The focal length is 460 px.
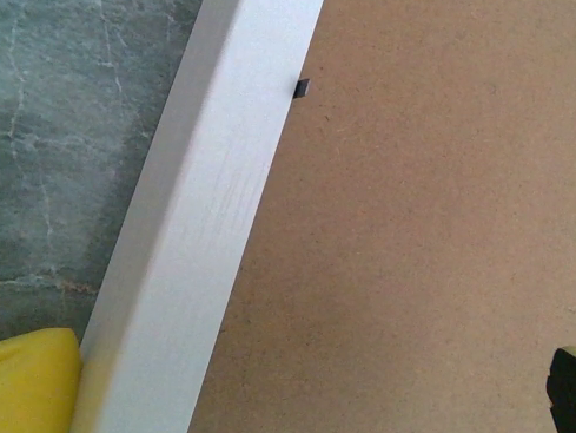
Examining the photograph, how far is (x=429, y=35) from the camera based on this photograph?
0.14 meters

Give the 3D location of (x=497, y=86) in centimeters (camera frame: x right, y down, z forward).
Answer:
(7.3, -4.5, 15.5)

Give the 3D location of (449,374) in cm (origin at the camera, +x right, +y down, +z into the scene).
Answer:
(5.4, 5.3, 15.4)

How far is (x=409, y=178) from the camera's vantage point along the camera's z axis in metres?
0.14

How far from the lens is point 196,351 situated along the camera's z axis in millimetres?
91

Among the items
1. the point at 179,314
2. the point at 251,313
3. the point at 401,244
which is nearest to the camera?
the point at 179,314

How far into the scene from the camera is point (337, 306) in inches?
5.11

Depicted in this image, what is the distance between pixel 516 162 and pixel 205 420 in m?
0.13

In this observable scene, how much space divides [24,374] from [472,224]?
13.2 centimetres

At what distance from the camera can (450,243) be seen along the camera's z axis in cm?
14.9

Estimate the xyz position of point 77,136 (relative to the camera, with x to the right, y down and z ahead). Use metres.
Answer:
(-0.045, -0.017, 0.100)

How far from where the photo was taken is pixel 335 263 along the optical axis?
12.8 centimetres

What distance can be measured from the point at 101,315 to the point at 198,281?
2.3cm

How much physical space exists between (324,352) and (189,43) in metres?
0.09

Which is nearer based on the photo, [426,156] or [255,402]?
[255,402]

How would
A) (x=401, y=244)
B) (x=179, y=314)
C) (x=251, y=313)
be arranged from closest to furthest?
(x=179, y=314), (x=251, y=313), (x=401, y=244)

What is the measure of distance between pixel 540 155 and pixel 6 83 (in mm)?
168

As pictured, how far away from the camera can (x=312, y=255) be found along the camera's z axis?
0.12 metres

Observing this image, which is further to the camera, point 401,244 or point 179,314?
point 401,244

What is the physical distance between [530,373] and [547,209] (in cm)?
6.4

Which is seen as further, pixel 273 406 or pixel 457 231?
pixel 457 231

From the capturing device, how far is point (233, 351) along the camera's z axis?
117 millimetres

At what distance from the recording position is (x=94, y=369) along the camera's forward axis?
0.298 ft
